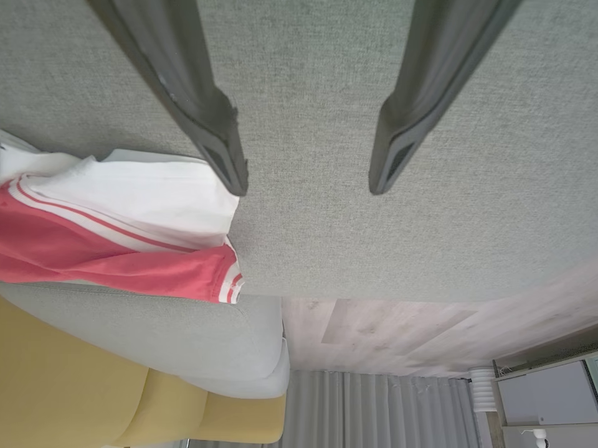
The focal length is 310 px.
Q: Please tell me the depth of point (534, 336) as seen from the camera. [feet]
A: 6.1 ft
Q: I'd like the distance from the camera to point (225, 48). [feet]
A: 0.5 ft
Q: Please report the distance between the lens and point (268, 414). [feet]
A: 8.4 ft
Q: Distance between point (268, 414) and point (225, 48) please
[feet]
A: 9.6 ft
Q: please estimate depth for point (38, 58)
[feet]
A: 0.5 ft
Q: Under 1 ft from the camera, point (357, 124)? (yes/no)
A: yes
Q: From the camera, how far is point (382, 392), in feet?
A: 11.0 ft
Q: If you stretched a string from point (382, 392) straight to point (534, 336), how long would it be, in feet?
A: 6.4 ft
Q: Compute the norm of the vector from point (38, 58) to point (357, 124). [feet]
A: 0.6 ft
